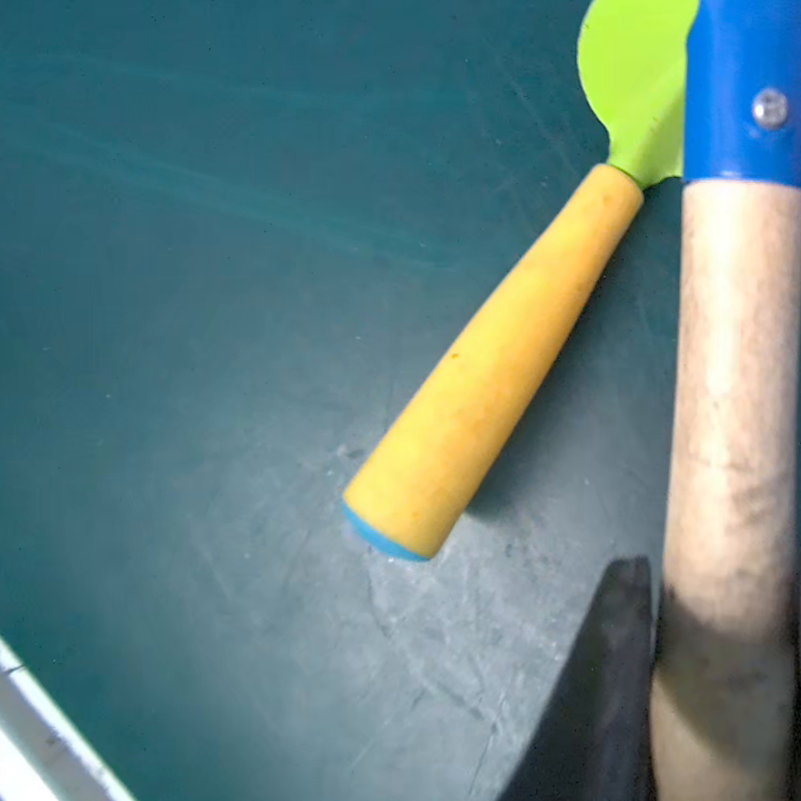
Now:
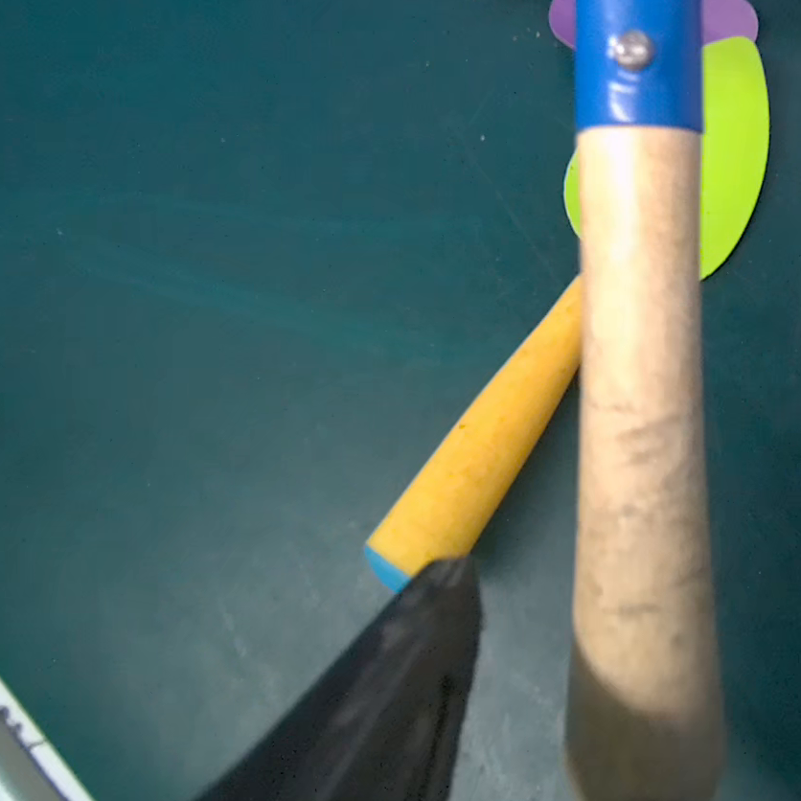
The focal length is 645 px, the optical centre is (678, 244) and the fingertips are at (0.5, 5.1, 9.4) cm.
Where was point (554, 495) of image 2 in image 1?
[568, 426]
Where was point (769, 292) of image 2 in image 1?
out of view
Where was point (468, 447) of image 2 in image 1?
[461, 384]
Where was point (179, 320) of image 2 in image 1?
[129, 206]
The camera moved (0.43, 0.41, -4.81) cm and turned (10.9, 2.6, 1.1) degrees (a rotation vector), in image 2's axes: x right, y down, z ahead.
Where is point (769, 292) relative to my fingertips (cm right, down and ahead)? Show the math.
Same point in image 1: out of view, so can't triangulate
Depth by eye ≈ 24.7 cm
Right of the camera = (x - centre x) × depth / focal length = (769 - 678) × 24.7 / 645 = 3.5 cm
Down from the camera = (y - centre y) × depth / focal length = (292 - 244) × 24.7 / 645 = 1.8 cm
From the fingertips = (right, down, depth) - fingertips = (3.5, 1.8, 24.7) - (0.5, 5.1, 9.4) = (3.0, -3.3, 15.3) cm
Between the fingers? no
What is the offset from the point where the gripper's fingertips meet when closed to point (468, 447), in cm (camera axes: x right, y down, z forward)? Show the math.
Same point in image 1: (461, 384)
Lens distortion: small
With the camera's turn undone = (461, 384) rotated by (-10.9, -2.6, -1.1) degrees = (417, 528)
Parallax in y = 528 - 447 = 81 px
Pixels from centre = 528 - 244 = 284 px
Depth = (focal length × move down - pixels from centre × move ahead) / parallax = (645 × 0.41 - 284 × (-4.81)) / 81 = (264.45 - (-1366.04)) / 81 = 1630.49 / 81 = 20.1 cm
Right of the camera ≈ -6.6 cm
Down from the camera ≈ 5.9 cm
From the fingertips = (right, down, depth) - fingertips = (-6.6, 5.9, 20.1) - (0.5, 5.1, 9.4) = (-7.1, 0.8, 10.7) cm
Between the fingers? no
